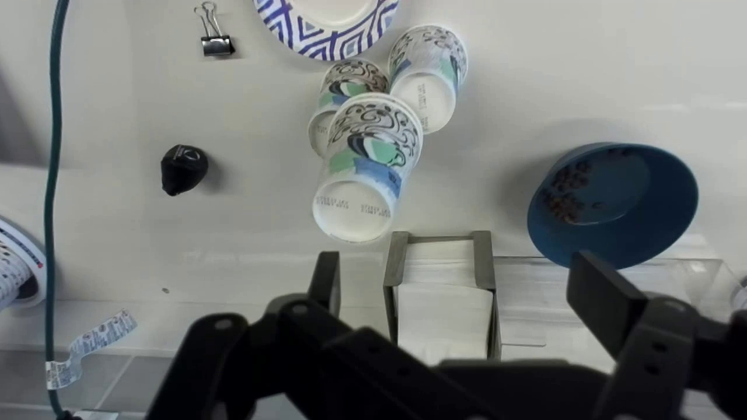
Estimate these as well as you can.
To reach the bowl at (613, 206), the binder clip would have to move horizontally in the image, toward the right.
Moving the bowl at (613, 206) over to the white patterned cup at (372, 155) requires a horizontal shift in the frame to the left.
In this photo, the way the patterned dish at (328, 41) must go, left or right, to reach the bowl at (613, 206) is right.
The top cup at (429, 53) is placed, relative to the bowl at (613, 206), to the left in this shot.
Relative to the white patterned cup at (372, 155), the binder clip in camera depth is farther.
